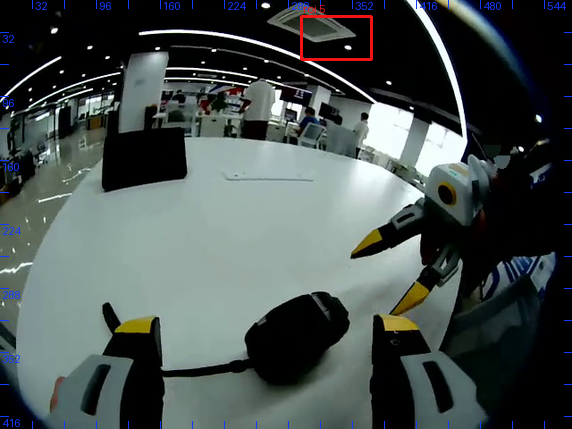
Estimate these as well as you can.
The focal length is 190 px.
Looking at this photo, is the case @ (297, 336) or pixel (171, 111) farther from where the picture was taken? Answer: pixel (171, 111)
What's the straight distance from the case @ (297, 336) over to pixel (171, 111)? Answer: 3.28 metres
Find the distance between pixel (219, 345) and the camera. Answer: 0.16 metres
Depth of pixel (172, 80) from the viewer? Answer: 4.45 metres
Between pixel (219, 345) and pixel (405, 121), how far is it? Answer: 6.51 metres
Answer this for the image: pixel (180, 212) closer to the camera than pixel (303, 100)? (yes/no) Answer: yes
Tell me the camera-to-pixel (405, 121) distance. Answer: 4.10 metres
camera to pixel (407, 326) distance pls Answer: 0.08 metres
